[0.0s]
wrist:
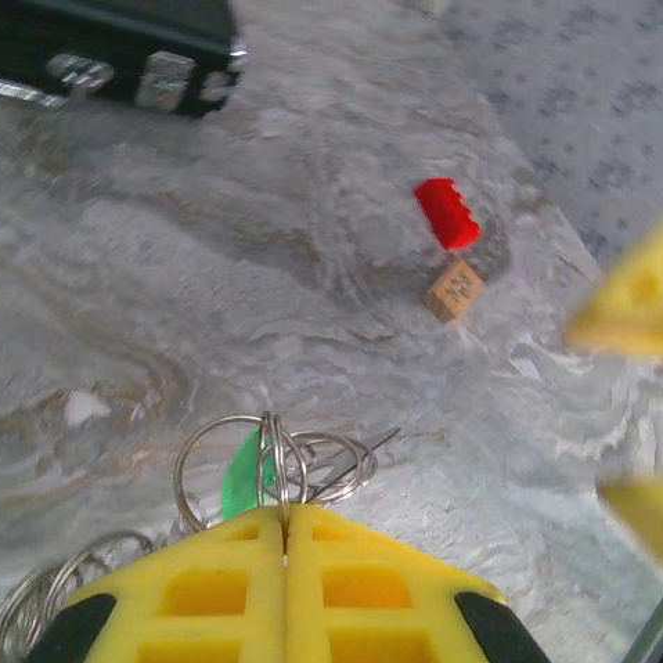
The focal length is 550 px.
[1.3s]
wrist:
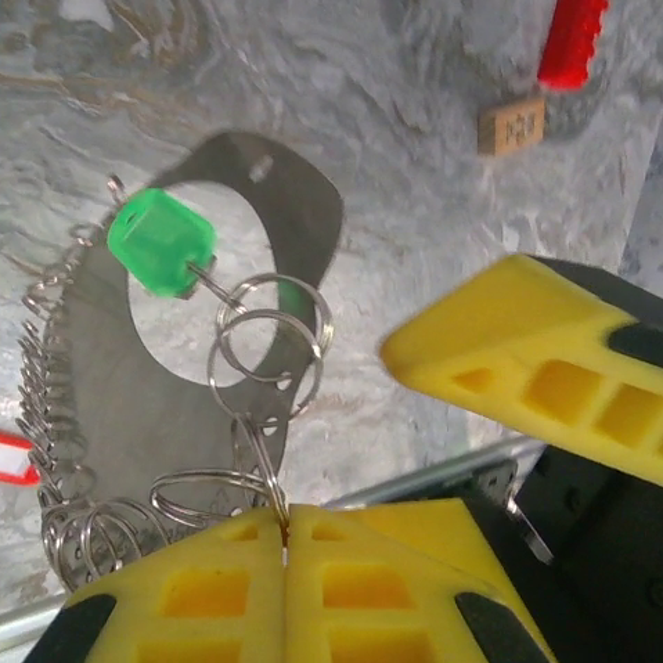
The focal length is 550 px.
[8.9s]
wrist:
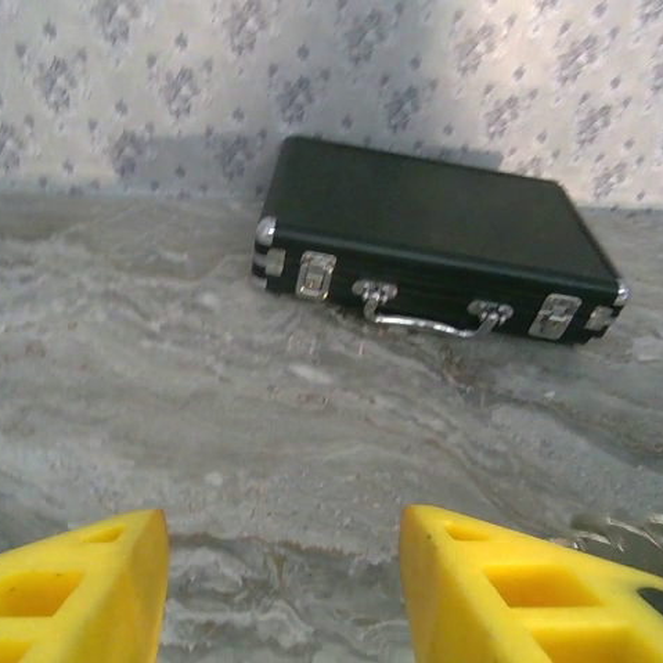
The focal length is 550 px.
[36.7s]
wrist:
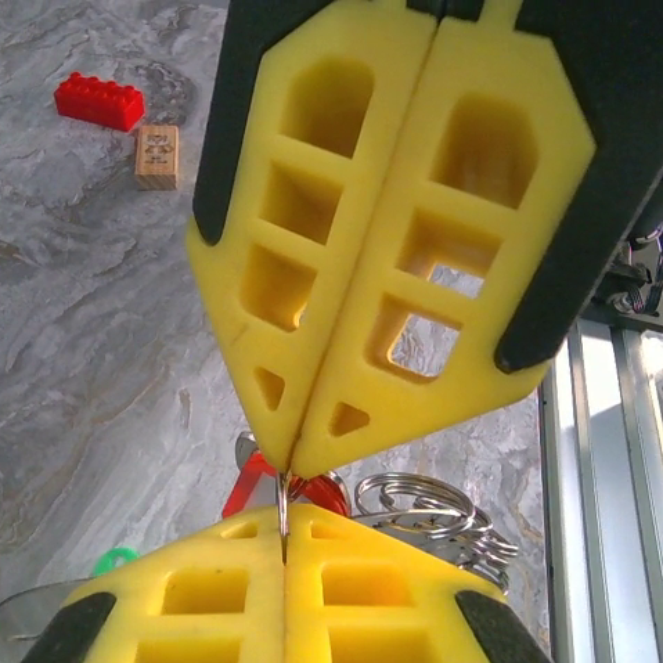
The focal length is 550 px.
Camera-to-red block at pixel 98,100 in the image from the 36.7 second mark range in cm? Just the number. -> 42.8
